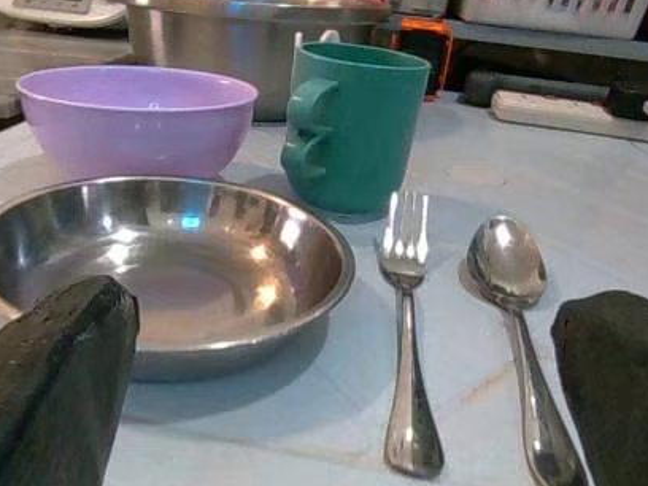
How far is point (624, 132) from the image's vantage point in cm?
70.7

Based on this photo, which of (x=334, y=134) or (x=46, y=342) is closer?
(x=46, y=342)

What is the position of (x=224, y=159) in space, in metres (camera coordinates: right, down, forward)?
(-0.057, -0.048, 0.370)

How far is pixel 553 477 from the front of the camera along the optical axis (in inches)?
8.25

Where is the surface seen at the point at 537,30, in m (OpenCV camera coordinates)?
(0.263, -0.261, 0.824)

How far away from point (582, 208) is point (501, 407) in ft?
0.892

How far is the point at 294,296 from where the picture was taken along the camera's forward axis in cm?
28.7

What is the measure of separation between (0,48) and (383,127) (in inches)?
24.73

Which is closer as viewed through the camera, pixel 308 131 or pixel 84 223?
pixel 84 223

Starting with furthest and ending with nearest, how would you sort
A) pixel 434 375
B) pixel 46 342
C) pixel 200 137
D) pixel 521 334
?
pixel 200 137
pixel 521 334
pixel 434 375
pixel 46 342

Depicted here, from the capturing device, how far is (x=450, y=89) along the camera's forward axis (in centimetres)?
84.9

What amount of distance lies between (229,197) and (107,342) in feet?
0.821

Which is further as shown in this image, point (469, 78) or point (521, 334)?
point (469, 78)

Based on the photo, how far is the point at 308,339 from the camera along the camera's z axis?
0.265 m

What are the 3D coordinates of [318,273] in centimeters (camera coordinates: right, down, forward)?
(-0.2, 1.4, 28.9)

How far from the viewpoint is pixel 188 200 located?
0.331 meters

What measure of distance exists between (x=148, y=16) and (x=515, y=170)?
0.341 meters

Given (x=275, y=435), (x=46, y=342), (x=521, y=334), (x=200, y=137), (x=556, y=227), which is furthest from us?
(x=556, y=227)

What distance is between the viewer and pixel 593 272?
1.231ft

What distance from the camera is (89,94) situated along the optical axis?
424 millimetres

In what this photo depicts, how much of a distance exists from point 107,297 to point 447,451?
161 millimetres

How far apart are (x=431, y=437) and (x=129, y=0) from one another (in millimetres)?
489

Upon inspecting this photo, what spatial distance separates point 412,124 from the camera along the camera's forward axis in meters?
0.381
